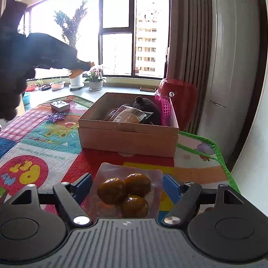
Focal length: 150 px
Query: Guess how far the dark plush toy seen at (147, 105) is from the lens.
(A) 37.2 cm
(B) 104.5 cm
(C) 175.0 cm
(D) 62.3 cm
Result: A
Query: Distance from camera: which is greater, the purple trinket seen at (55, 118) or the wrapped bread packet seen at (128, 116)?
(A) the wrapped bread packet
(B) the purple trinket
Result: B
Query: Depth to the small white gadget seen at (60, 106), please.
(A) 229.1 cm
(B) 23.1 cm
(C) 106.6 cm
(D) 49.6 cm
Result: D
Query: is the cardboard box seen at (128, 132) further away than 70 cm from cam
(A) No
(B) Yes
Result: A
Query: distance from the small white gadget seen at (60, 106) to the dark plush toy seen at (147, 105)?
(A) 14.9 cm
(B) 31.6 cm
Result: B
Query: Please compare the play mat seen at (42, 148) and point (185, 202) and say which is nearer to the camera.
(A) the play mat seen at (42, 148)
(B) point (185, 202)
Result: B
